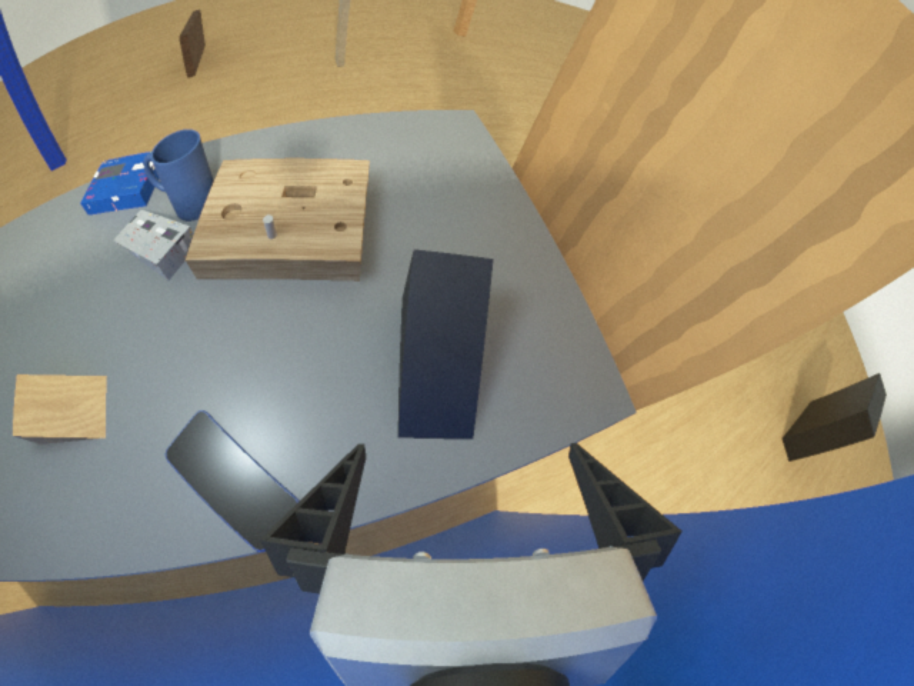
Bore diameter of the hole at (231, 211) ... 2.6 cm
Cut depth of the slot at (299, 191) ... 2.0 cm
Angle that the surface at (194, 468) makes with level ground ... 0°
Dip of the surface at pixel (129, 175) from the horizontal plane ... 0°
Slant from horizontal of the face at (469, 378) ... 31°
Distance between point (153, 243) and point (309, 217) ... 20.4 cm
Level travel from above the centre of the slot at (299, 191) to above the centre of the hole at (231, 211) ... 8.5 cm
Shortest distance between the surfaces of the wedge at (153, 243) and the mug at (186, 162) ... 1.7 cm
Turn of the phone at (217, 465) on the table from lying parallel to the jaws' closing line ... 35°
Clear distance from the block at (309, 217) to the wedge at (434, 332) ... 5.2 cm
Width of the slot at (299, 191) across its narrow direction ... 2.0 cm
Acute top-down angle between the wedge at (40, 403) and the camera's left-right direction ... 15°
